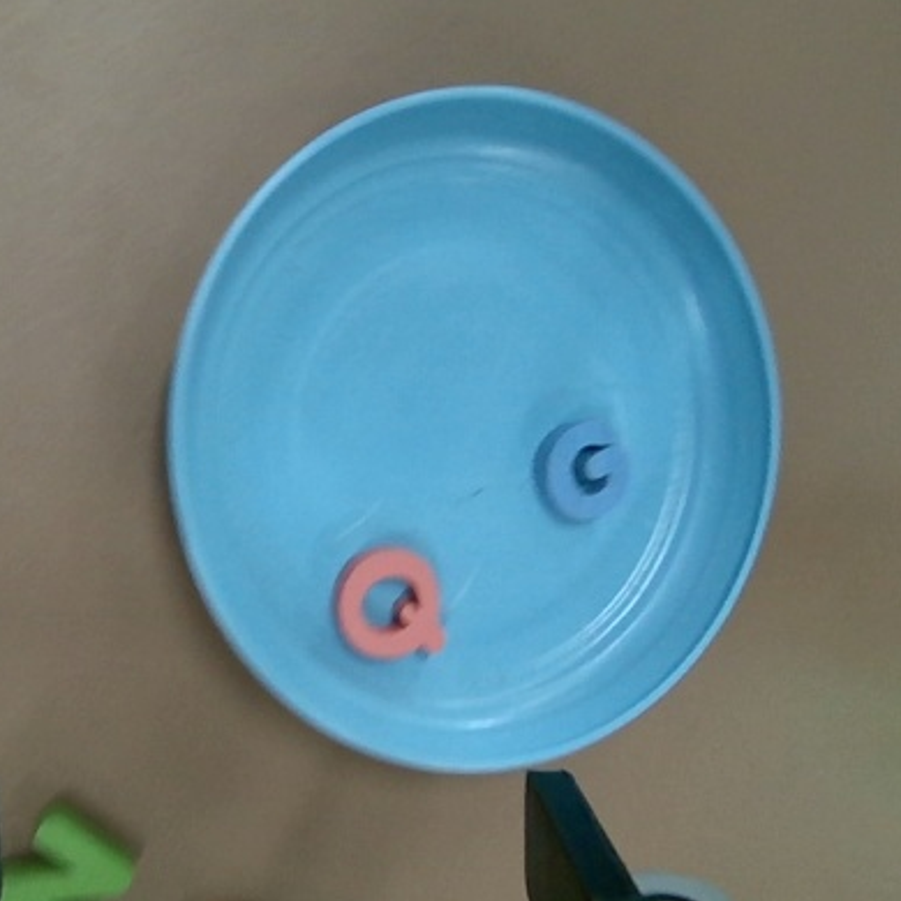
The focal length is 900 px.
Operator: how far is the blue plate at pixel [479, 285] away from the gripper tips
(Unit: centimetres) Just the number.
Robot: 17.3
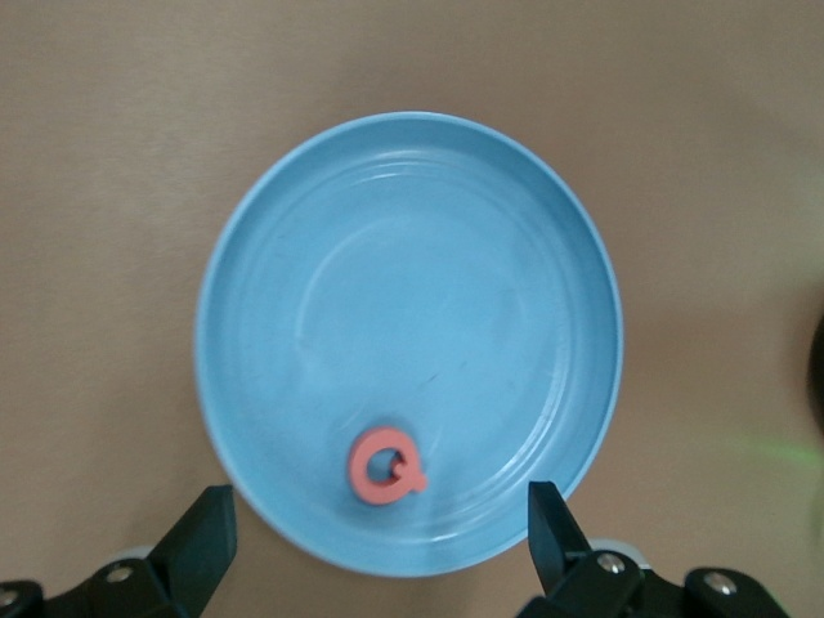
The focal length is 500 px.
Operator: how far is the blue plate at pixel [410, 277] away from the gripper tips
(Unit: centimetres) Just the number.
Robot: 10.3
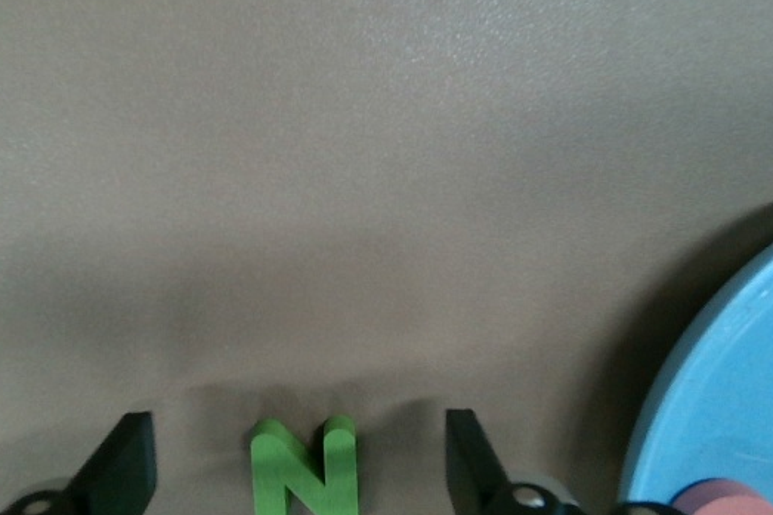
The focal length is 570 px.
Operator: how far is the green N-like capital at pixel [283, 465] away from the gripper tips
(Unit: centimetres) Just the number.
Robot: 1.1
